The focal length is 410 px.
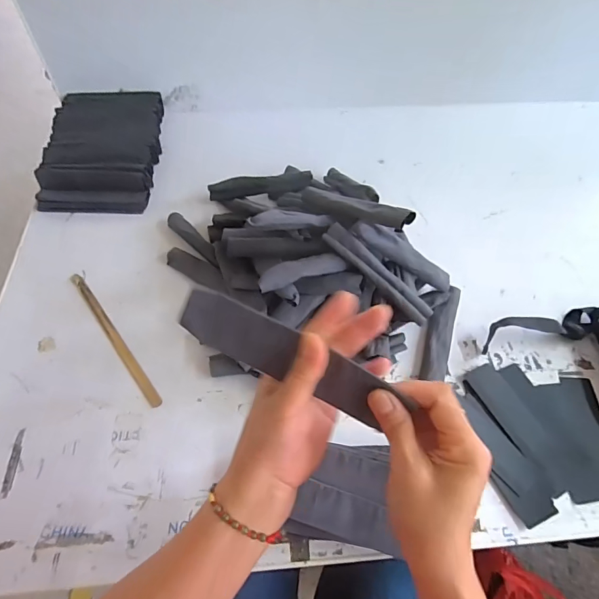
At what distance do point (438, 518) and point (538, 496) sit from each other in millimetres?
327

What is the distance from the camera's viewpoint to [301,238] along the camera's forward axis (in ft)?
1.94

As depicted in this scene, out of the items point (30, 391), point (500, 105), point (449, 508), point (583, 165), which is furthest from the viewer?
point (500, 105)

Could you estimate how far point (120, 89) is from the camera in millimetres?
875

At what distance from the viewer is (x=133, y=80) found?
0.87 m

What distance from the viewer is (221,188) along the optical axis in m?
0.75

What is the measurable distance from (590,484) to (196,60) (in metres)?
0.99

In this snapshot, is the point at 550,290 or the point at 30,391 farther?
the point at 550,290

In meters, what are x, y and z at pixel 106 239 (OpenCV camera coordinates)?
(-0.333, -0.103, 0.716)

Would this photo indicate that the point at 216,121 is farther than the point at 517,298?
Yes

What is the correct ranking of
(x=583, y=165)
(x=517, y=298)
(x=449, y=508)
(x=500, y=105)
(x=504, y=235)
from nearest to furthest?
(x=449, y=508), (x=517, y=298), (x=504, y=235), (x=583, y=165), (x=500, y=105)

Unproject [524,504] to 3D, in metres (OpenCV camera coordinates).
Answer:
(0.273, 0.248, 0.499)

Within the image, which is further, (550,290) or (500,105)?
(500,105)

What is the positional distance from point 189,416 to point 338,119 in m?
0.74

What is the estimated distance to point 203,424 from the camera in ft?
1.79

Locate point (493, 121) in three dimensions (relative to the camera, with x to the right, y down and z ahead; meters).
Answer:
(0.430, -0.394, 0.919)

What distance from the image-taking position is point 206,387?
22.47 inches

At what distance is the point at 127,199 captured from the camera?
759 millimetres

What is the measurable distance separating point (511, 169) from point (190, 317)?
791mm

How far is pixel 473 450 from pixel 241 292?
1.300 ft

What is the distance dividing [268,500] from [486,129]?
2.956 feet

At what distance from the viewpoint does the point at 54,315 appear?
2.050ft

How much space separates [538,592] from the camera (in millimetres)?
891
